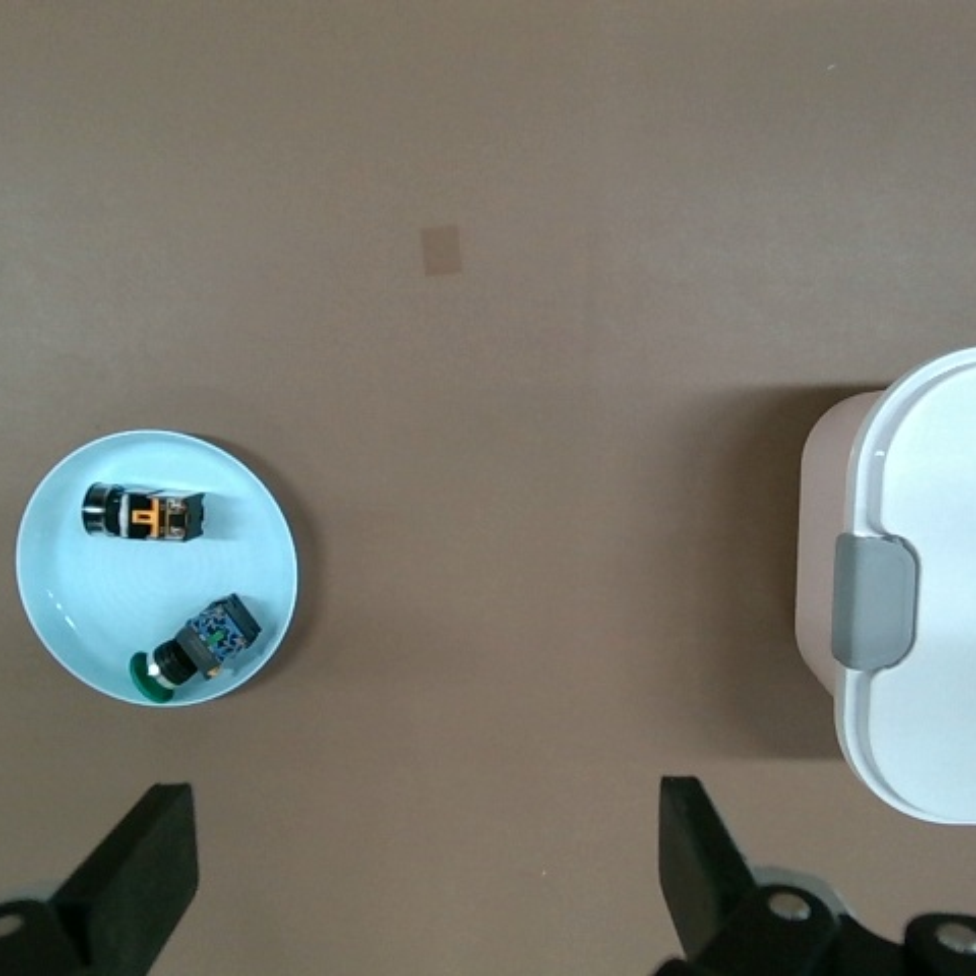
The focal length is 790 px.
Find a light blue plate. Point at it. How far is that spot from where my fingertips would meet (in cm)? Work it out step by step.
Where the fingertips would meet: at (432, 794), depth ≈ 16.4 cm
Light blue plate: at (102, 598), depth ≈ 53.5 cm
Forward = object depth − fingertip depth = 53.5 − 16.4 = 37.1 cm
Right of the fingertips ≈ -24.9 cm
Down from the fingertips ≈ 0.7 cm
Straight-line distance = √(forward² + right² + down²) = √(37.1² + (-24.9)² + 0.7²) = 44.7 cm
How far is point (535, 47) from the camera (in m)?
0.483
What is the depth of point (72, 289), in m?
0.509
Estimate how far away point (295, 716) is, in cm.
54.7
